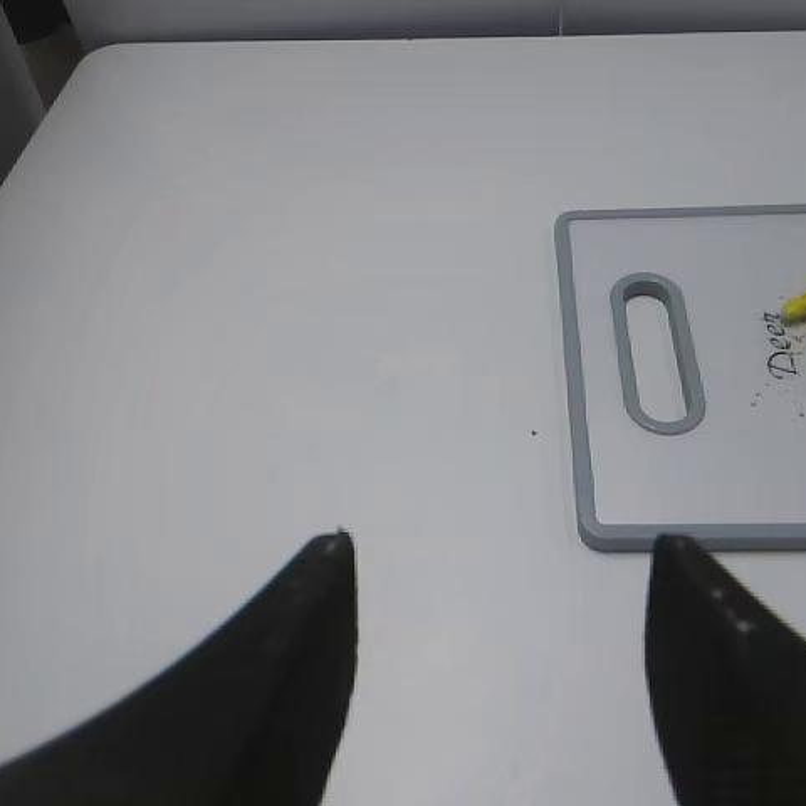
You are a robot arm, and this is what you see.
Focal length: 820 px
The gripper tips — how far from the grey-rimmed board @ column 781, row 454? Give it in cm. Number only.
30.8
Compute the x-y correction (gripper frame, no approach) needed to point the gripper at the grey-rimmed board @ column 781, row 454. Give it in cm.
right 13.7 and down 10.0
